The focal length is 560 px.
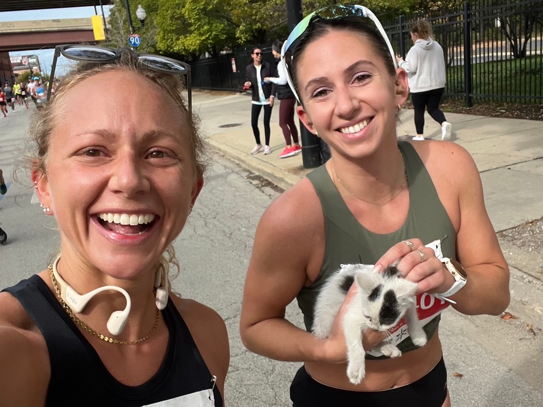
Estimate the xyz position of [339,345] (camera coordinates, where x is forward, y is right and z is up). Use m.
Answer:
(1.57, 0.19, -0.40)

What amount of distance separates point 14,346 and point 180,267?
4882mm

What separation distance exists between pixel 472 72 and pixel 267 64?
6979 mm

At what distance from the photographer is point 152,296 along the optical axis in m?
1.55

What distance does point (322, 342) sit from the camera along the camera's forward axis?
164 centimetres

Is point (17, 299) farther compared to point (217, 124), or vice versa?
point (217, 124)

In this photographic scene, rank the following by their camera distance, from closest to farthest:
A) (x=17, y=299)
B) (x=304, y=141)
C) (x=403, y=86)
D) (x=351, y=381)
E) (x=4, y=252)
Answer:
(x=17, y=299), (x=351, y=381), (x=403, y=86), (x=4, y=252), (x=304, y=141)

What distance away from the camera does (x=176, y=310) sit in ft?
5.29

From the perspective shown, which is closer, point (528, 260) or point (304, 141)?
point (528, 260)

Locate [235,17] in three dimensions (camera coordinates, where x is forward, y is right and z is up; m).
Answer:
(25.75, -1.60, 8.38)

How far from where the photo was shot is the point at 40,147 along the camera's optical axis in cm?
146

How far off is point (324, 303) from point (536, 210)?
16.5 ft

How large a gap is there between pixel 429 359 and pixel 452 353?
2146 mm

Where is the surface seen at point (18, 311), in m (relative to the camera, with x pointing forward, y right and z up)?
(1.23, -0.55, -0.24)

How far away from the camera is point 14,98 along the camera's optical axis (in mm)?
58233

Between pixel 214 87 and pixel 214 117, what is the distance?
17147 mm

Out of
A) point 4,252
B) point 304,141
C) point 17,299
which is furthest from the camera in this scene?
point 304,141

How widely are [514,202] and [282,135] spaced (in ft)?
25.0

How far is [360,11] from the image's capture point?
188cm

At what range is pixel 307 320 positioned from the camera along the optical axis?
1.97 m

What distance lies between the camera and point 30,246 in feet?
23.8

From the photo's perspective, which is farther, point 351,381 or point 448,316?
point 448,316

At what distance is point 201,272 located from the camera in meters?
5.79
